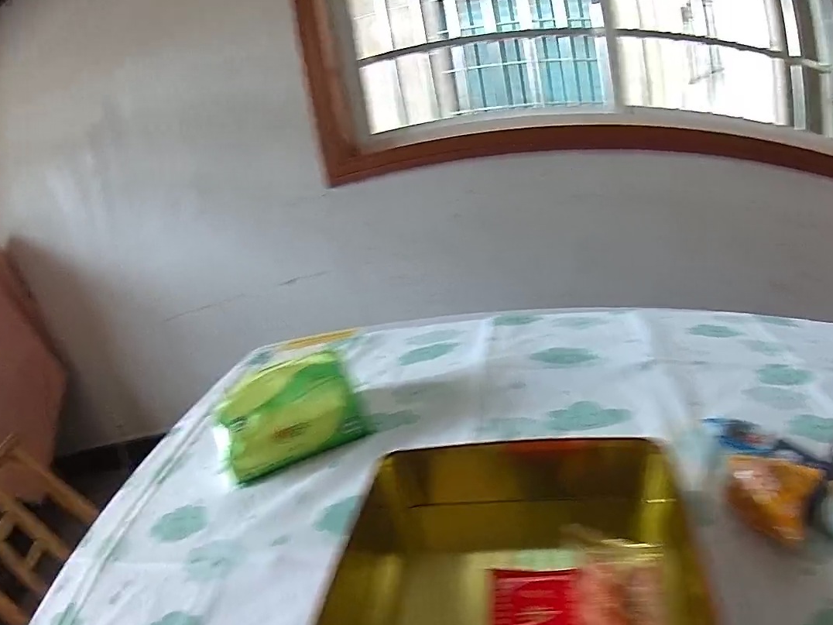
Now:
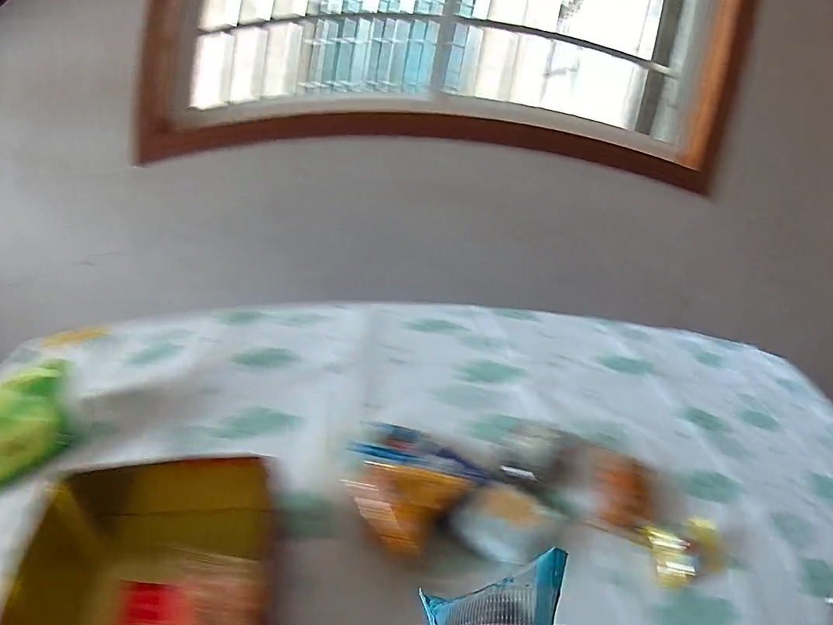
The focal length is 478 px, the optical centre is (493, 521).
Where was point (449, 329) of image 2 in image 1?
[729, 334]
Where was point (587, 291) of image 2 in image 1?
[799, 298]
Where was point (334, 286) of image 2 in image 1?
[557, 299]
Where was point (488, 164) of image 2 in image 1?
[690, 173]
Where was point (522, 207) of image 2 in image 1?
[730, 215]
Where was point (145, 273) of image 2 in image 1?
[357, 290]
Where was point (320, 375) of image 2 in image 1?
[631, 373]
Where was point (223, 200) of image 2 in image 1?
[431, 217]
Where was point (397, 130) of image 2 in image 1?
[597, 143]
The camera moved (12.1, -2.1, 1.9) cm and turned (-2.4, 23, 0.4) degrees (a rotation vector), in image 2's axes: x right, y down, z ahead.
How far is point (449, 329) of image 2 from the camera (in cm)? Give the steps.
In image 1: (729, 334)
Lens distortion: too large to triangulate
Depth by eye: about 53.4 cm
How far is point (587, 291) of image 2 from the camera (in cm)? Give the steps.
In image 1: (799, 298)
Lens distortion: too large to triangulate
Depth by eye: about 122.7 cm
